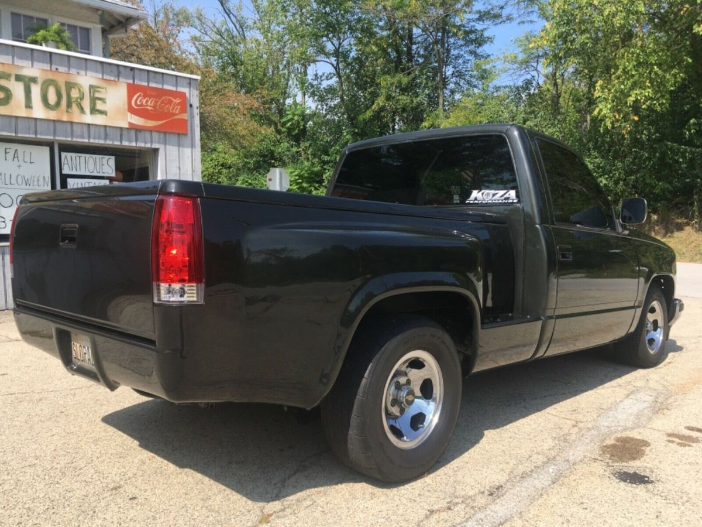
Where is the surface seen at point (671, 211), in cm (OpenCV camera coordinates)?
(1074, -175, 1966)

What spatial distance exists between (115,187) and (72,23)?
1186 centimetres

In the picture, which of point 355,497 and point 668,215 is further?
point 668,215

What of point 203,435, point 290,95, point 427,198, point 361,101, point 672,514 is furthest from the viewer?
point 290,95

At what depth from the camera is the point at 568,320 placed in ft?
13.3

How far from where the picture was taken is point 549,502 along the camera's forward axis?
113 inches

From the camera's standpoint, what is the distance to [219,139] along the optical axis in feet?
64.0

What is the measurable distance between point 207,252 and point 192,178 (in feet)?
30.0

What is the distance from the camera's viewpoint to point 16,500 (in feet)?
9.23

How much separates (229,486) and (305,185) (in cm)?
2212

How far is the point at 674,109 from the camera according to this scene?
62.7 feet

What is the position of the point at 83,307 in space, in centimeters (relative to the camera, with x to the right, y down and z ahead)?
(-125, 21, 275)

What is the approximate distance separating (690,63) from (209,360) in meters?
19.0

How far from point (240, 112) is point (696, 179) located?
14838 mm

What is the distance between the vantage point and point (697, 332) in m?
7.46

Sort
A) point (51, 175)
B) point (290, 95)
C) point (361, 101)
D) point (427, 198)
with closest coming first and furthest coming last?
point (427, 198) < point (51, 175) < point (361, 101) < point (290, 95)

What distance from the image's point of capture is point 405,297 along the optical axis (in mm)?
3189

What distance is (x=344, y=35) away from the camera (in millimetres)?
26812

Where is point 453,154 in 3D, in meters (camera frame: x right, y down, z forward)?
(0.74, -0.79, 4.26)

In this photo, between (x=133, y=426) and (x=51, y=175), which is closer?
(x=133, y=426)

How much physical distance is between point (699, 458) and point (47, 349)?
373 centimetres

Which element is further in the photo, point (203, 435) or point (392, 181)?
point (392, 181)

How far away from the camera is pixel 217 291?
2.33 metres
